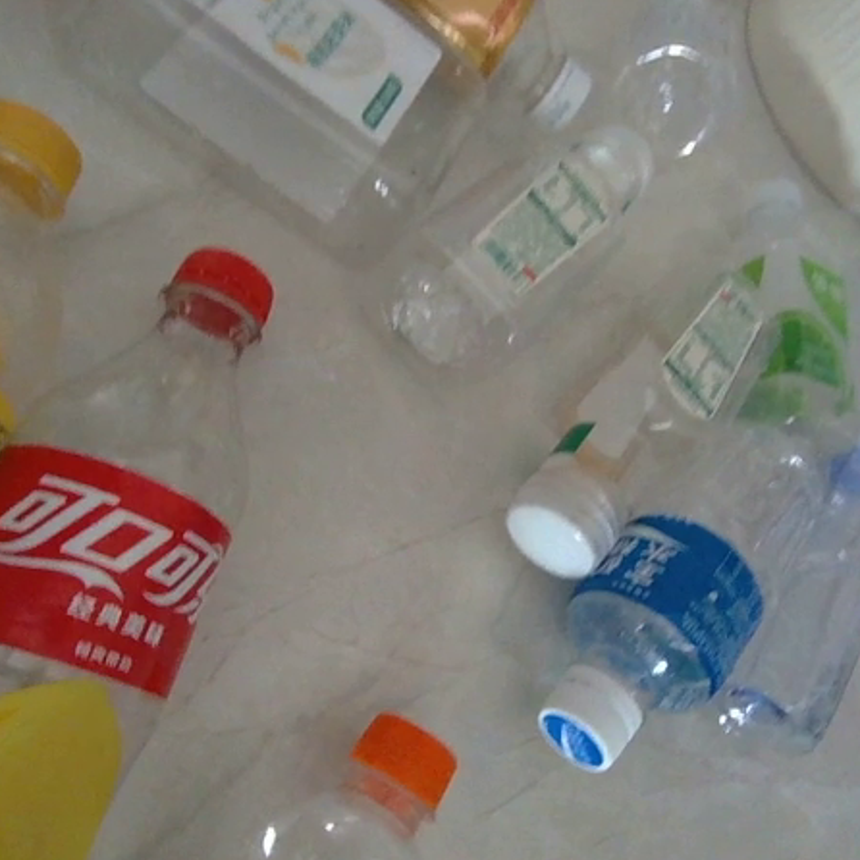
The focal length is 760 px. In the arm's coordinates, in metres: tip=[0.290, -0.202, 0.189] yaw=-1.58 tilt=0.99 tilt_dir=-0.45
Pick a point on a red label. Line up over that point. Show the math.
Red label: at (78, 564)
Where the gripper would land: (179, 740)
Offset right in the image ≈ -0.041 m
Offset up in the image ≈ 0.036 m
Image right, in the arm's axes = (cos(yaw), sin(yaw)) = (cos(-1.58), sin(-1.58)) = (-0.009, -1.000)
Image up, in the arm's axes = (-sin(yaw), cos(yaw)) = (1.000, -0.009)
Move = offset right × image right + offset up × image up = -0.041 × (-0.009, -1.000) + 0.036 × (1.000, -0.009) = (0.036, 0.041) m
Target = tip + move = (0.290, -0.202) + (0.036, 0.041) = (0.326, -0.161) m
Length of the move = √(0.036² + 0.041²) = 0.055 m
Lined up before moving (within 0.02 m)? 0.055 ≥ 0.02, so no
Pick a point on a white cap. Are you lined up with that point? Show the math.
White cap: at (591, 714)
Where the gripper would land: (179, 740)
Offset right in the image ≈ 0.121 m
Offset up in the image ≈ 0.008 m
Image right, in the arm's axes = (cos(yaw), sin(yaw)) = (cos(-1.58), sin(-1.58)) = (-0.009, -1.000)
Image up, in the arm's axes = (-sin(yaw), cos(yaw)) = (1.000, -0.009)
Move = offset right × image right + offset up × image up = 0.121 × (-0.009, -1.000) + 0.008 × (1.000, -0.009) = (0.007, -0.121) m
Target = tip + move = (0.290, -0.202) + (0.007, -0.121) = (0.297, -0.323) m
Length of the move = √(0.007² + (-0.121)²) = 0.121 m
Lined up (within 0.02 m)? 0.121 ≥ 0.02, so no
